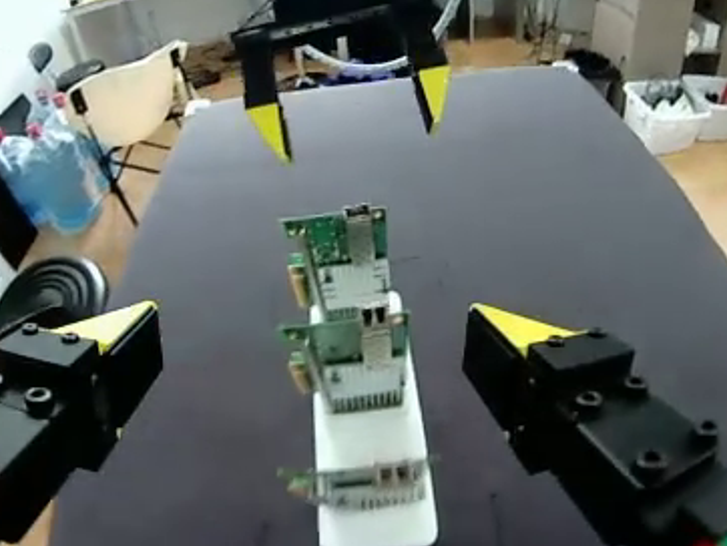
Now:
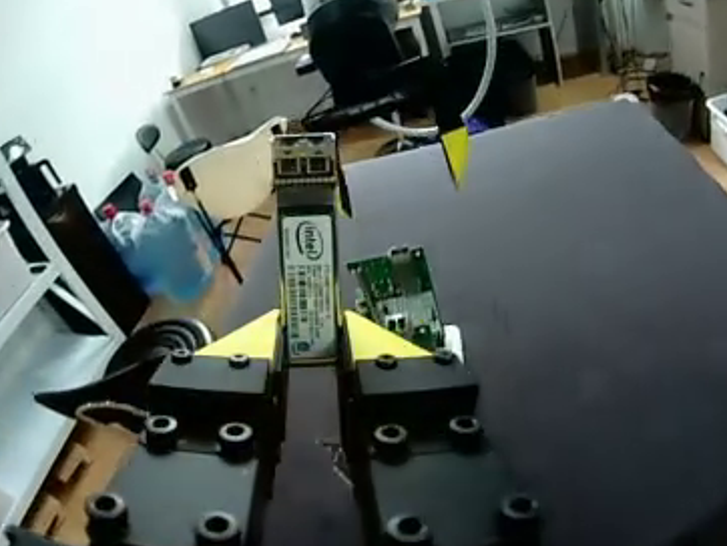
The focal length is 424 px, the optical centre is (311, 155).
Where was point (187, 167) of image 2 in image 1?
[79, 89]
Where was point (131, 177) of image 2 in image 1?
[21, 99]
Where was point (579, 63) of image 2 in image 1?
[493, 25]
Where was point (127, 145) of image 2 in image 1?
[19, 65]
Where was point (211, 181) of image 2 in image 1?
[103, 105]
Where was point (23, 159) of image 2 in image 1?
out of view
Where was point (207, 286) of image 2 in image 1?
[95, 216]
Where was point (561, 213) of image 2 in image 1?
[500, 174]
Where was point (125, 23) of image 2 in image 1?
out of view
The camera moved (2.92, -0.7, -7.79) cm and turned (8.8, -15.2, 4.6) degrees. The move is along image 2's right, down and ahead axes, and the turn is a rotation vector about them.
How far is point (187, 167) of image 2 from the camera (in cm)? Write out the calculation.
Match in image 1: (79, 89)
Lens distortion: too large to triangulate
Depth: about 148.8 cm
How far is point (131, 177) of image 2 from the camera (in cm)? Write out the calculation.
Match in image 1: (21, 99)
Lens distortion: too large to triangulate
Depth: about 246.9 cm
